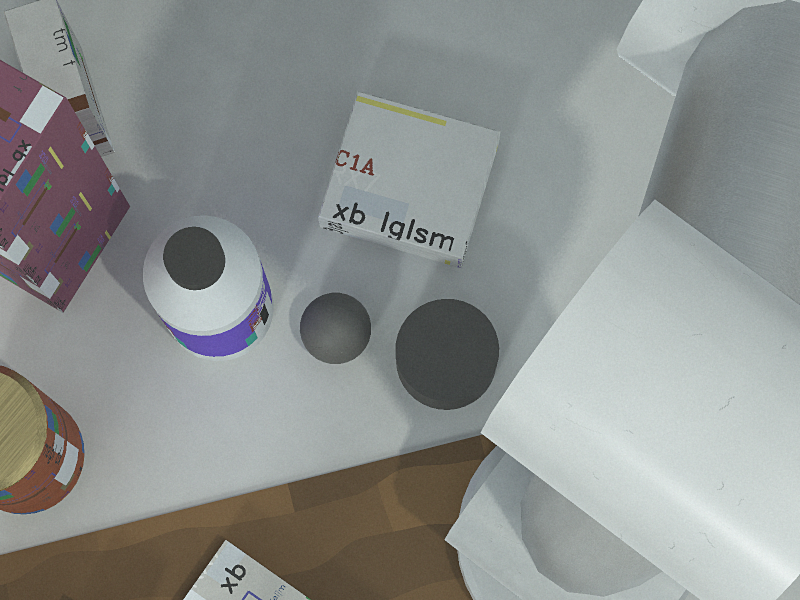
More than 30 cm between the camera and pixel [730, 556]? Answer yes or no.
Yes

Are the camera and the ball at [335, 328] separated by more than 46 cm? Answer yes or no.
Yes

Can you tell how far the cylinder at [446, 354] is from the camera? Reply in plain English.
Around 108 cm.

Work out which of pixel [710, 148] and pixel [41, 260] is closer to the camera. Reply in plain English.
I'd say pixel [710, 148].

